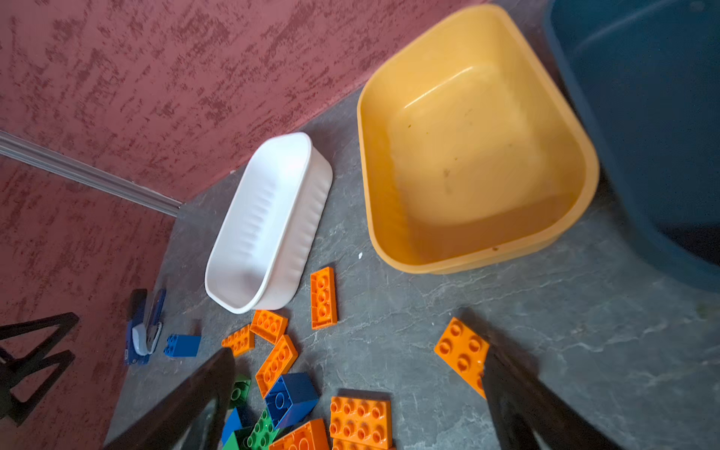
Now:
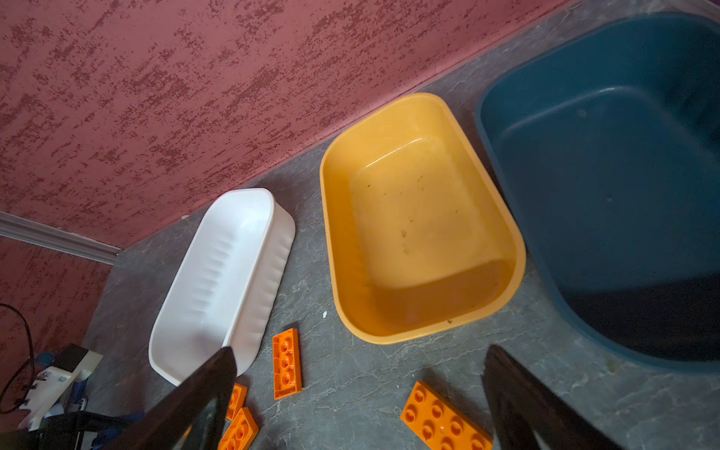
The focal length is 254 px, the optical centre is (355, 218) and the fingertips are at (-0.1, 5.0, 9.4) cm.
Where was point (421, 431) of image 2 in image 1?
[456, 364]
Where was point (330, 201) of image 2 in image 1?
[368, 143]
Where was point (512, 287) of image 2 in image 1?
[576, 211]
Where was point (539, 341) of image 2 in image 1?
[605, 283]
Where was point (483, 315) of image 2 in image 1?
[535, 247]
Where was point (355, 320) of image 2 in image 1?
[390, 253]
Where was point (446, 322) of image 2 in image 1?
[491, 249]
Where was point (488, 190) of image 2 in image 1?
[552, 105]
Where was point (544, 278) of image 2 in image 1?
[624, 205]
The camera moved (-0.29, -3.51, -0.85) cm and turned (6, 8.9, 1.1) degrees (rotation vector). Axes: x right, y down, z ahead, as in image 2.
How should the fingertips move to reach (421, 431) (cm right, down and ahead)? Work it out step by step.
Match in image 1: (456, 364)
Lens distortion: small, but non-square pixels can throw off triangulation
Depth ~ 20.2 cm
Right of the camera ~ 5.2 cm
Down from the camera ~ 16.0 cm
From the fingertips = (right, down, depth) - fingertips = (5.2, 16.0, 20.2) - (-0.1, 5.0, 9.4) = (5.3, 11.0, 10.8) cm
Would closing now pinch that exact spot? no
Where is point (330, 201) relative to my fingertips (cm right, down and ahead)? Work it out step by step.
Match in image 1: (368, 143)
Lens distortion: small, but non-square pixels can throw off triangulation
Depth ~ 30.4 cm
Right of the camera ~ -3.0 cm
Down from the camera ~ -1.8 cm
From the fingertips = (right, down, depth) - fingertips = (-3.0, -1.8, 30.4) - (-0.1, 5.0, 9.4) = (-2.9, -6.8, 21.0) cm
Would closing now pinch that exact spot? no
